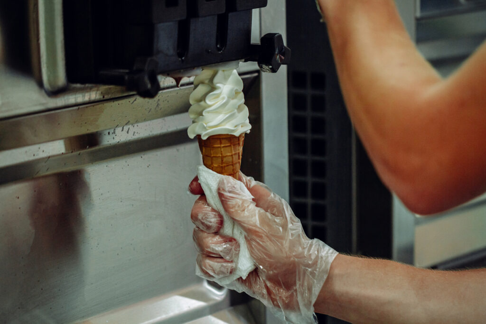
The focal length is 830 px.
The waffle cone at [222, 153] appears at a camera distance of 90 centimeters.
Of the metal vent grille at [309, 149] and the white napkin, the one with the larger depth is the metal vent grille.
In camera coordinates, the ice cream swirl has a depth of 86 centimeters.
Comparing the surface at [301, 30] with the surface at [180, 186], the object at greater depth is the surface at [301, 30].
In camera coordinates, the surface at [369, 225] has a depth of 132 centimeters.
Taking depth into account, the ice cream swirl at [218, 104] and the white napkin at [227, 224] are 16 centimeters apart.
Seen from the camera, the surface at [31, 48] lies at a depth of 83 centimeters.
